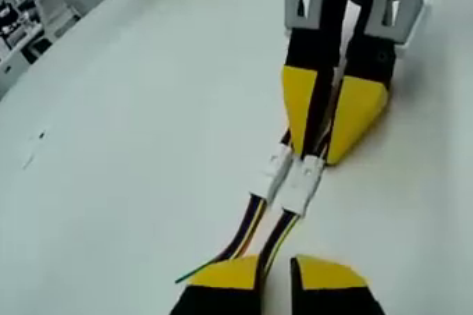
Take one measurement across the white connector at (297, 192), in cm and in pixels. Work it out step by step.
Real size ≈ 3.2 cm
Edges: (288, 211), (314, 157)
Apparent size = √((314 − 288)² + (211 − 157)²) = 60 px
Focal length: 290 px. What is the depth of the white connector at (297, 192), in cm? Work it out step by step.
Distance from the camera = focal length × real size ÷ apparent size = 290 × 3.2 ÷ 60 = 15.5 cm
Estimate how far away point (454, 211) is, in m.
0.116
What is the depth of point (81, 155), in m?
0.230
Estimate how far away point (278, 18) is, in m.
0.295
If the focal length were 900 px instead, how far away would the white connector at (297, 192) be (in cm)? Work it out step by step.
Distance from the camera = focal length × real size ÷ apparent size = 900 × 3.2 ÷ 60 = 48.0 cm
